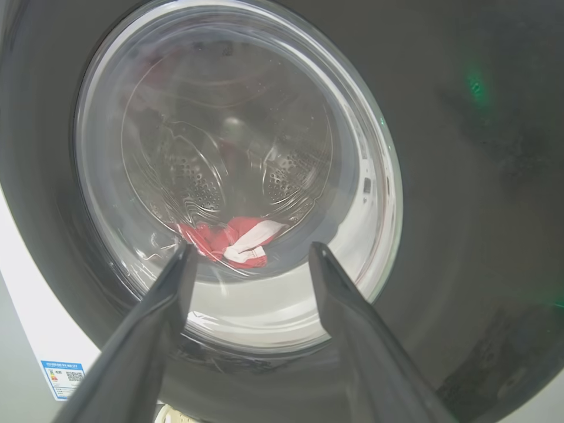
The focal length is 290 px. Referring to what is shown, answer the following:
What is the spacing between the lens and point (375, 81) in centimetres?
28.7

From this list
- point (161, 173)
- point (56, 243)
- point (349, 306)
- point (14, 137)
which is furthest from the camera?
point (161, 173)

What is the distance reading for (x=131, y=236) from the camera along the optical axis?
36.8cm

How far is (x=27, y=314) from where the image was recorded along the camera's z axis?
37.6 centimetres

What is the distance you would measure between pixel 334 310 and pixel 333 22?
0.881 ft

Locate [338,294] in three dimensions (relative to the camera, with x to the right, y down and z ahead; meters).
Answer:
(0.015, 0.023, 0.078)

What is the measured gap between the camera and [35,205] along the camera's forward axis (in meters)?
0.285

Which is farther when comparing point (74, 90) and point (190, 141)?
point (190, 141)

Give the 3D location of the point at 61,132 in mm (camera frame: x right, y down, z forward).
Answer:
(-232, -84, 280)

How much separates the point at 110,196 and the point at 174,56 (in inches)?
7.20

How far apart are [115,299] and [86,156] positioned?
18.5 centimetres

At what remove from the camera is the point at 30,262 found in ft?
1.115

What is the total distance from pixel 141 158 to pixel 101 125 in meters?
0.065

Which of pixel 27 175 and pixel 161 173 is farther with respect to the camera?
pixel 161 173

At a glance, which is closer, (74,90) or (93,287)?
(74,90)

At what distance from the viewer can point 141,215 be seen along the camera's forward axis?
1.245ft

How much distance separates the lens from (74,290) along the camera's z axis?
0.333m

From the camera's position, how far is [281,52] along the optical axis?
1.009 ft

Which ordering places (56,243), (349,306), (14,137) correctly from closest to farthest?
1. (349,306)
2. (14,137)
3. (56,243)

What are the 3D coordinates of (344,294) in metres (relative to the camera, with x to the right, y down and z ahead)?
(0.017, 0.022, 0.077)

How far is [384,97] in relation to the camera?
0.292 metres

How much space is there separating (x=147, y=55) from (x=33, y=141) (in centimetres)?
14.8
